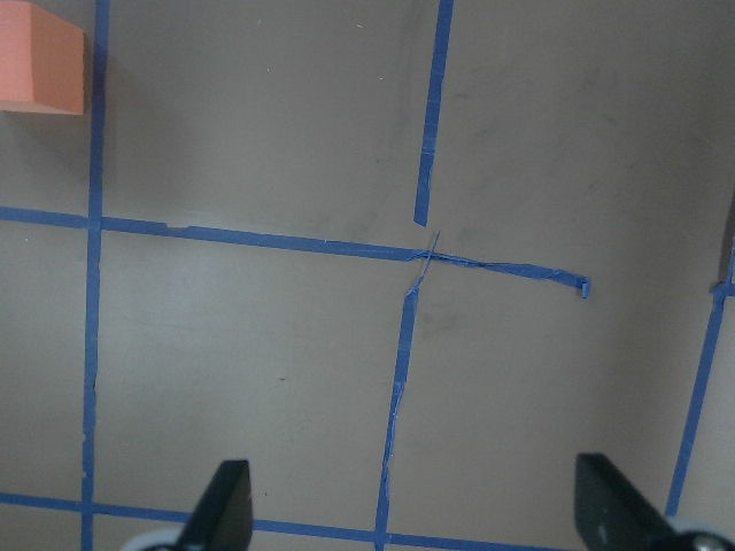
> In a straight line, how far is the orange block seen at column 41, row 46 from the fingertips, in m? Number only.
0.351
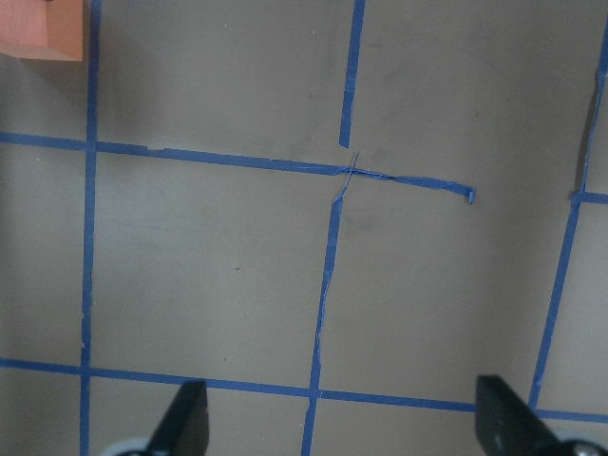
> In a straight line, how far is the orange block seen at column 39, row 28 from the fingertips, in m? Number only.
0.375
